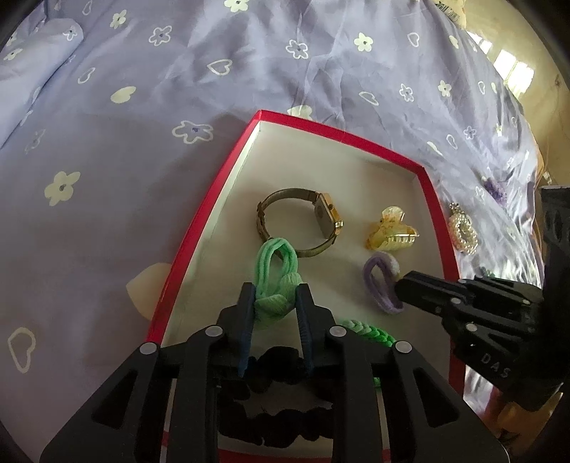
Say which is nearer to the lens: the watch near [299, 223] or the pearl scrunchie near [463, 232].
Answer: the watch
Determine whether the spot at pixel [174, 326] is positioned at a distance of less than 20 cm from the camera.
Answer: yes
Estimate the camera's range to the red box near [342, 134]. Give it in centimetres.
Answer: 21.8 cm
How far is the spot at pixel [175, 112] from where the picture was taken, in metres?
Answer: 0.199 m
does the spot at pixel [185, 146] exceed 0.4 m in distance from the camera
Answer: no
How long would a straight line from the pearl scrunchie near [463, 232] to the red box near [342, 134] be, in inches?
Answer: 8.2 in
